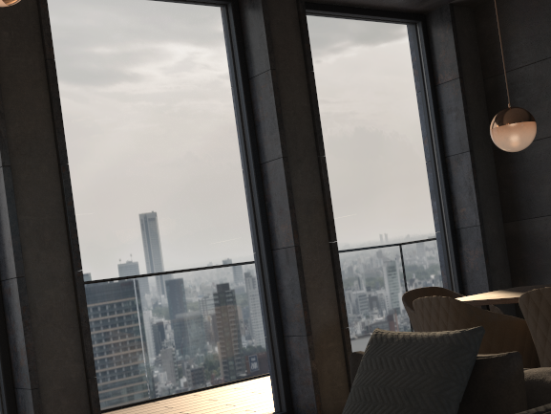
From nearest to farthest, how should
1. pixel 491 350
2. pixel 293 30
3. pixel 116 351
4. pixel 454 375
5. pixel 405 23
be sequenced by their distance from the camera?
pixel 454 375
pixel 491 350
pixel 116 351
pixel 293 30
pixel 405 23

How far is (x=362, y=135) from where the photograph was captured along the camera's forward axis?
21.5 ft

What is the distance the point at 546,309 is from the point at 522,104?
3.66 meters

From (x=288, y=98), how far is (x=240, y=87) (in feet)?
1.18

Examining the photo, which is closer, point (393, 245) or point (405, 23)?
point (393, 245)

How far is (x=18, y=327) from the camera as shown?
4496 millimetres

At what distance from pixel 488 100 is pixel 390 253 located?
5.25 feet

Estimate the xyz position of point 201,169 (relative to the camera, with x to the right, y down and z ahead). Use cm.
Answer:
(-50, -25, 563)

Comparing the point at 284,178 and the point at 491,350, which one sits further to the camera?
the point at 284,178

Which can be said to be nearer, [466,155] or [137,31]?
[137,31]

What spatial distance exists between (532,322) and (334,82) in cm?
331

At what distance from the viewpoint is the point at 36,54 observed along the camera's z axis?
4.76m

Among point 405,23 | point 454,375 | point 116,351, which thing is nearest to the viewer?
point 454,375

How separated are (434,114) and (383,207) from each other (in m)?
1.00

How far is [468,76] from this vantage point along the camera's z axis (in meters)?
7.01

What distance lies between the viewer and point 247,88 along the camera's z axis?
233 inches

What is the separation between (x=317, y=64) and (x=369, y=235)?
134 cm

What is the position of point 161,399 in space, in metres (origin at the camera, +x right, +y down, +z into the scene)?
(-0.71, 1.20, 5.20)

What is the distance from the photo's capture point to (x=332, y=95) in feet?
21.1

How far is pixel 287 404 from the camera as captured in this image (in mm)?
5724

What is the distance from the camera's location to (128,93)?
538 cm

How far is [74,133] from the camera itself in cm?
512

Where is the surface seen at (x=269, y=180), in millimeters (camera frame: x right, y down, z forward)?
(-40, -181, 5802)
